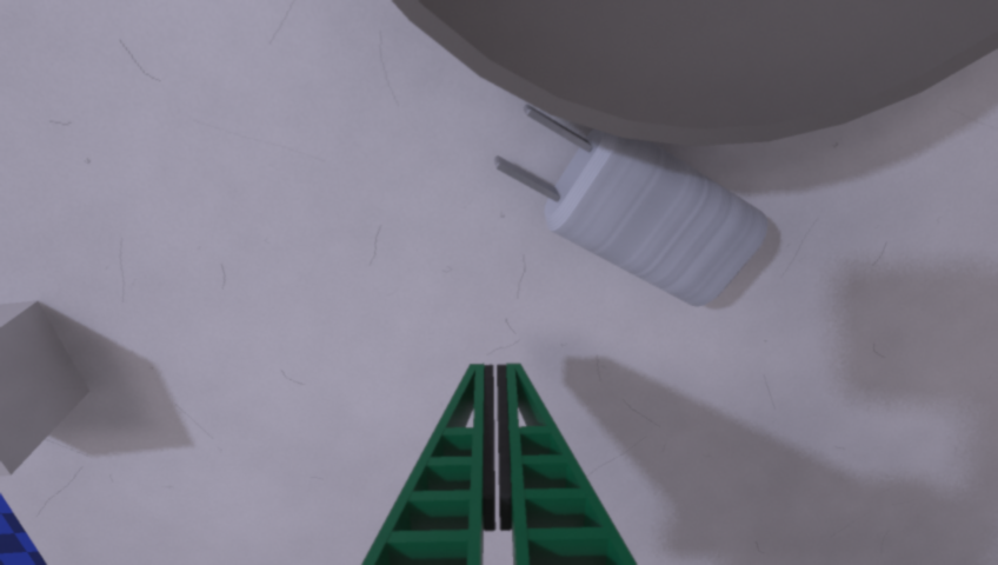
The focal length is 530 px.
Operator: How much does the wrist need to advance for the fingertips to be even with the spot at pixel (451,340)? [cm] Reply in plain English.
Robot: Around 2.9 centimeters forward.
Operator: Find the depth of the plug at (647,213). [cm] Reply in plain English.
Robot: 11.5 centimeters or so.
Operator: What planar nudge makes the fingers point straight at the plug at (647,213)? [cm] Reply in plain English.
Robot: Just 3.4 centimeters to the right and 3.2 centimeters up.
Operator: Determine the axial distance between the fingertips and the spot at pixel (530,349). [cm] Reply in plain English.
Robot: Close to 3.1 centimeters.
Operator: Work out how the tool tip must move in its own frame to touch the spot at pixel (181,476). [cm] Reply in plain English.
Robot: 9.7 centimeters to the left, 5.6 centimeters down and 2.5 centimeters forward, gripper frame.
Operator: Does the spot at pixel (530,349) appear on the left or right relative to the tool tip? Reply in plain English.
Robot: Easy: right.
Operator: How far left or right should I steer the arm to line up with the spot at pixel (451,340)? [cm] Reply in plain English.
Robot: 1.2 centimeters to the left or so.
